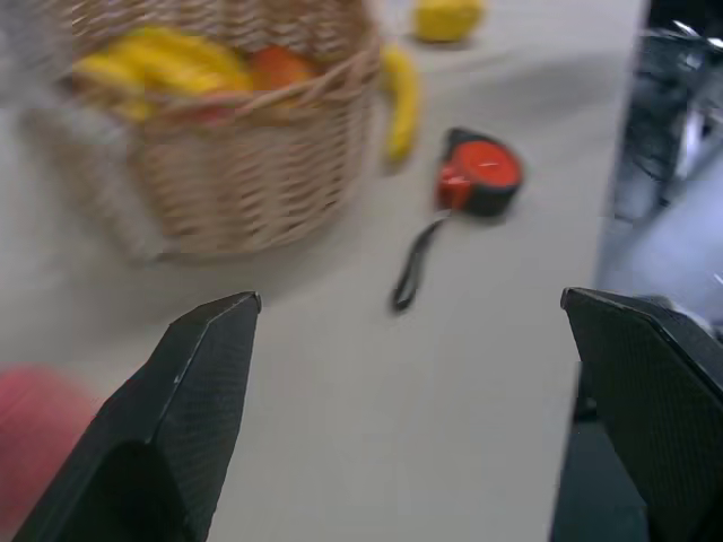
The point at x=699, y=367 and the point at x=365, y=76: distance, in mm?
The distance separating the point at x=699, y=367 and the point at x=365, y=76 is roughly 205 millimeters.

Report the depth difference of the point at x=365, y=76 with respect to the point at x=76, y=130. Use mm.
The depth of the point at x=365, y=76 minus the depth of the point at x=76, y=130 comes out to 46 millimeters.

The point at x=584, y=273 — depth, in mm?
The depth of the point at x=584, y=273 is 302 millimeters.

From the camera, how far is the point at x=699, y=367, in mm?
The point at x=699, y=367 is at a depth of 63 millimeters.

